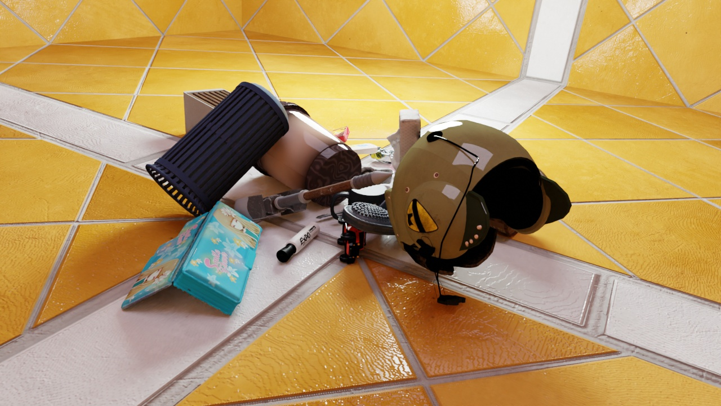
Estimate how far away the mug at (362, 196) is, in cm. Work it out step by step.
Edge pixels: (330, 207), (384, 195)
True size: about 10.7 cm
Size in the image = sqrt((384 - 330)^2 + (207 - 195)^2) = 55 px
Focal length: about 520 px
Distance = focal length * true size / size in the image = 520 * 10.7 / 55 = 101.2 cm
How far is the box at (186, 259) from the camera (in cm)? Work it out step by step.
Edge pixels: (122, 308), (261, 227)
True size: about 24.7 cm
Size in the image = sqrt((261 - 122)^2 + (308 - 227)^2) = 161 px
Distance = focal length * true size / size in the image = 520 * 24.7 / 161 = 79.8 cm
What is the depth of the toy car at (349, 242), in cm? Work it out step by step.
Edge pixels: (347, 222), (347, 264)
True size: about 7.2 cm
Size in the image = 264 - 222 = 42 px
Distance = focal length * true size / size in the image = 520 * 7.2 / 42 = 89.1 cm
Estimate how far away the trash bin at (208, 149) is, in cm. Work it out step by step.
Edge pixels: (271, 93), (169, 196)
True size: about 26.8 cm
Size in the image = sqrt((271 - 169)^2 + (196 - 93)^2) = 145 px
Distance = focal length * true size / size in the image = 520 * 26.8 / 145 = 96.1 cm
